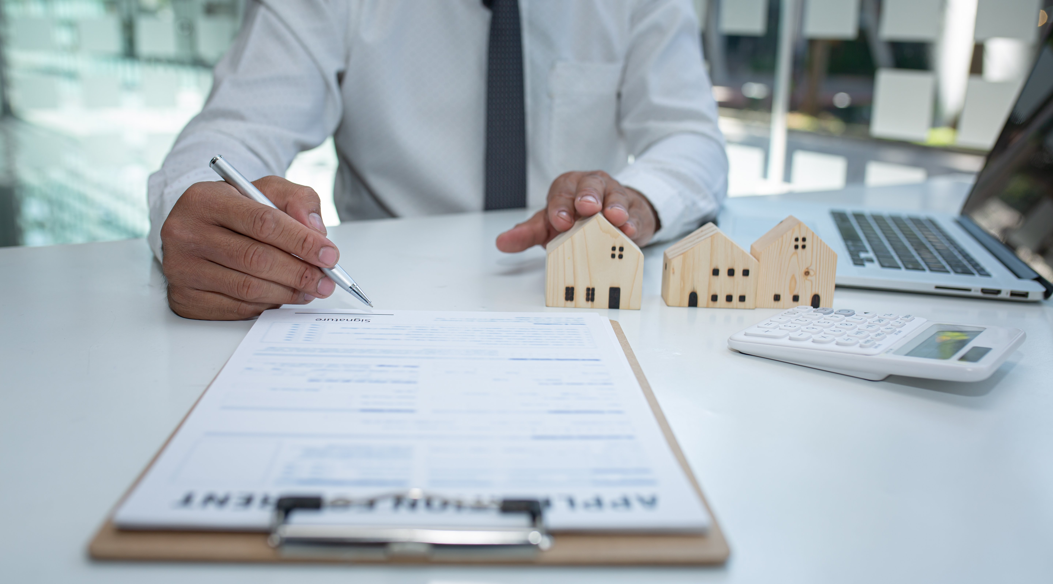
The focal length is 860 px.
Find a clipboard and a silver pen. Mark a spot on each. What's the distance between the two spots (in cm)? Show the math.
Clipboard: at (551, 557), depth ≈ 30.8 cm
Silver pen: at (261, 199), depth ≈ 53.5 cm
Difference across the image ≈ 23.0 cm
Depth difference = 53.5 - 30.8 = 22.7 cm
Distance = √(difference across the image² + depth difference²) = √(23.0² + 22.7²) = 32.3 cm
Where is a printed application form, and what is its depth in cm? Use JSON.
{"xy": [422, 422], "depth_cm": 37.9}
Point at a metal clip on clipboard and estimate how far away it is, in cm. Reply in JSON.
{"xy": [409, 535], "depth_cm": 30.6}
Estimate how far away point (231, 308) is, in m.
0.526
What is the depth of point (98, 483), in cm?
35.2
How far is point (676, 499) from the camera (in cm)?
32.8
